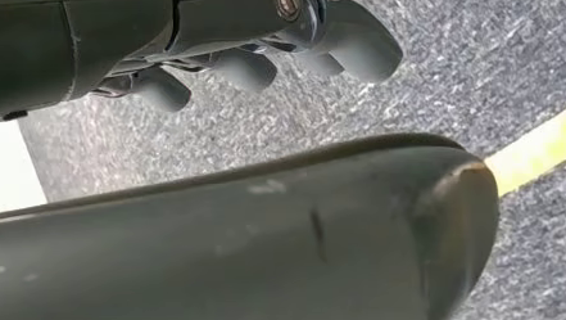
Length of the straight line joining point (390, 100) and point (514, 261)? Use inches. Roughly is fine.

8 inches

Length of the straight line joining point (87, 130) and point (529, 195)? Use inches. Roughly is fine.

31 inches

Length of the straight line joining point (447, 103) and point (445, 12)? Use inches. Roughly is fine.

4 inches

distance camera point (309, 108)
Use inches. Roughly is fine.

28 inches

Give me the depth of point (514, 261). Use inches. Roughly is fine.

22 inches

